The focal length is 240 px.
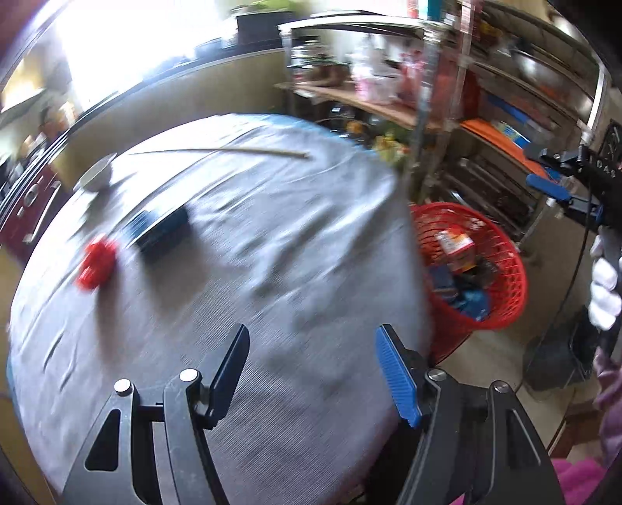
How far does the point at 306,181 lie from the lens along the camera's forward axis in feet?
1.062

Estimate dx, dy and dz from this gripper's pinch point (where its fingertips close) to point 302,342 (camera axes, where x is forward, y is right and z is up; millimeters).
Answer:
(67, -7, -30)

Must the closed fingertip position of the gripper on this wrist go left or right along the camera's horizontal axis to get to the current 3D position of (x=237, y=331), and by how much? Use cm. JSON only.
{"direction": "left", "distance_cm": 3.4}

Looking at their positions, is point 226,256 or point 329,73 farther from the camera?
point 329,73

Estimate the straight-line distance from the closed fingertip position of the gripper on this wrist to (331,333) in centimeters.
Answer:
7.7

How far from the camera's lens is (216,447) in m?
0.144

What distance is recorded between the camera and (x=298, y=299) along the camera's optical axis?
0.221 m

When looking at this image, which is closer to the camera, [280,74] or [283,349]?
[283,349]

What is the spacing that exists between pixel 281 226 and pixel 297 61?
893mm

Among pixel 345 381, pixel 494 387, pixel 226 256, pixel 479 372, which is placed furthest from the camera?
pixel 479 372

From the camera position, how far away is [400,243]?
248 mm

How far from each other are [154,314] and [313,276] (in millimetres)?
177

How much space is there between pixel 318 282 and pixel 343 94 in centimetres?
75.4

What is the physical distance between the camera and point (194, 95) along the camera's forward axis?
1.021 metres

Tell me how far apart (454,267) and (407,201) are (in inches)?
6.25

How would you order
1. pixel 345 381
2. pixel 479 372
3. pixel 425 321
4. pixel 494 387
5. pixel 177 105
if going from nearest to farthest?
1. pixel 494 387
2. pixel 345 381
3. pixel 425 321
4. pixel 479 372
5. pixel 177 105

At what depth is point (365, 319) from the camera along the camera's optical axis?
20.7 centimetres

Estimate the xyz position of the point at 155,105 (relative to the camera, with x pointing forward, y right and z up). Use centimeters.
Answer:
(92.5, -89.9, 94.4)

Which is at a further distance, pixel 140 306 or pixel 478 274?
pixel 478 274

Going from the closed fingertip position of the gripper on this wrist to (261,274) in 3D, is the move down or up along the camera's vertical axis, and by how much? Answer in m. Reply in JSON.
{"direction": "up", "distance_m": 0.028}

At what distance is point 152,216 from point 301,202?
7.59 inches

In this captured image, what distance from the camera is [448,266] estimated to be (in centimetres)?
36.3

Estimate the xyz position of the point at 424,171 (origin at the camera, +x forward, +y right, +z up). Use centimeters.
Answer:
(58.9, 32.5, 27.6)

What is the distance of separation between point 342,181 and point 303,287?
17.3 centimetres

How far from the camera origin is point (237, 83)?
1.098 m

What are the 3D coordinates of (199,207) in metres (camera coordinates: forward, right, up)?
(0.304, -0.156, 0.084)

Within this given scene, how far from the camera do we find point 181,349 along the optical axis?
194 mm
